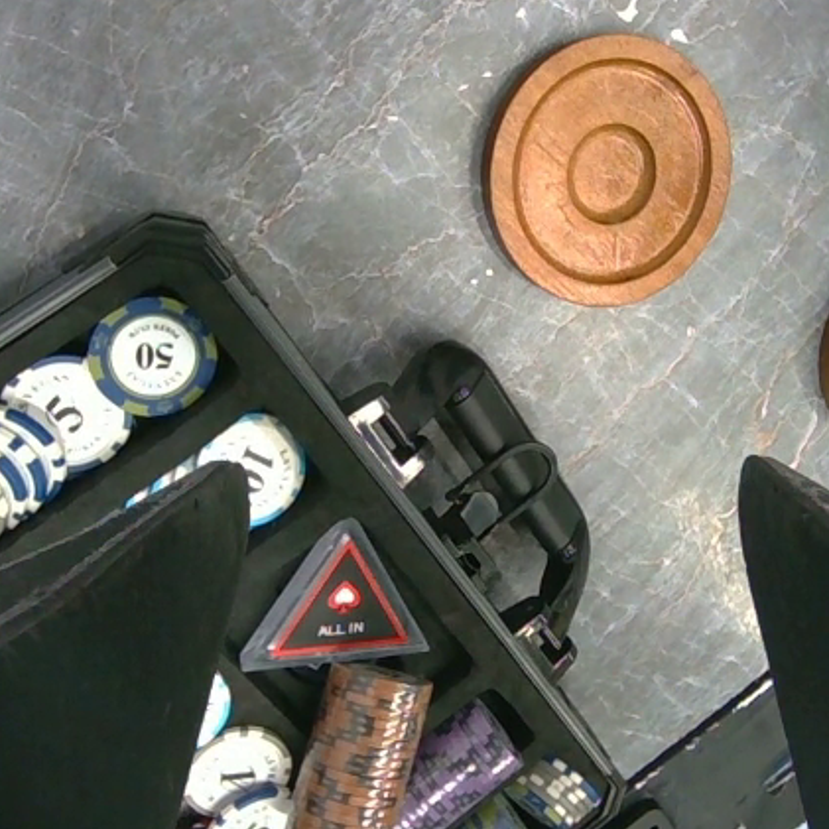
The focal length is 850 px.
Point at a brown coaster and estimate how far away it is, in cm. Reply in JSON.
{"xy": [611, 138], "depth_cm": 34.7}
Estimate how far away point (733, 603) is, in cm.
45.6
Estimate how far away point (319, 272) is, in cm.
32.9
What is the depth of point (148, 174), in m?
0.298
